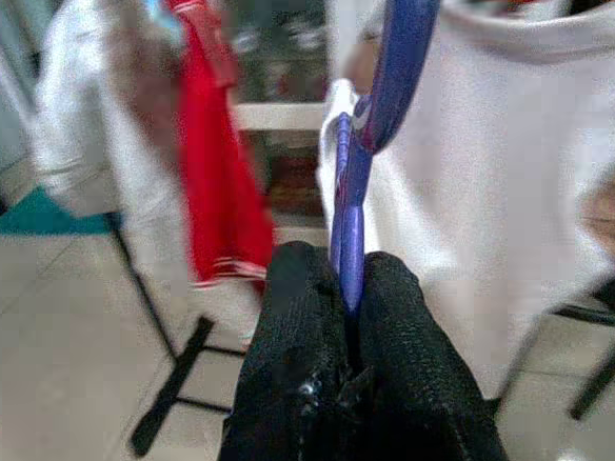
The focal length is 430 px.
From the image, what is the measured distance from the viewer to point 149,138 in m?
0.403

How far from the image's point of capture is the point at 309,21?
3.029ft

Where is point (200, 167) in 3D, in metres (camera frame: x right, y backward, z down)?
(-0.088, -0.347, -0.052)

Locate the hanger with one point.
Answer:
(374, 115)

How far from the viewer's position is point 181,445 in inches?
32.37

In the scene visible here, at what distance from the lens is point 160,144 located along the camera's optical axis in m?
0.407

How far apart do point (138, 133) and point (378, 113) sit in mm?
379

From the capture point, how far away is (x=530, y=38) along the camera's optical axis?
1.095 feet

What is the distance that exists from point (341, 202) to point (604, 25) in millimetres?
306

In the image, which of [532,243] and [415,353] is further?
[532,243]

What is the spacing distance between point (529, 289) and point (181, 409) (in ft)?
2.391

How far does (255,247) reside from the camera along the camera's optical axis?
40.1cm

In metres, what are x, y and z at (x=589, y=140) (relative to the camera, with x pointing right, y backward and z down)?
(0.221, -0.329, -0.071)

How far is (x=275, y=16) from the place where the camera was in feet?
3.040

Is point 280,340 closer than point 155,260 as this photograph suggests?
Yes

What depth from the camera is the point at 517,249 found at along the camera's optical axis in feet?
1.428

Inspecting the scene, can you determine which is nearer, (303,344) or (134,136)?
(303,344)

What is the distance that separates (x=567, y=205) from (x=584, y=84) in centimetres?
10.1
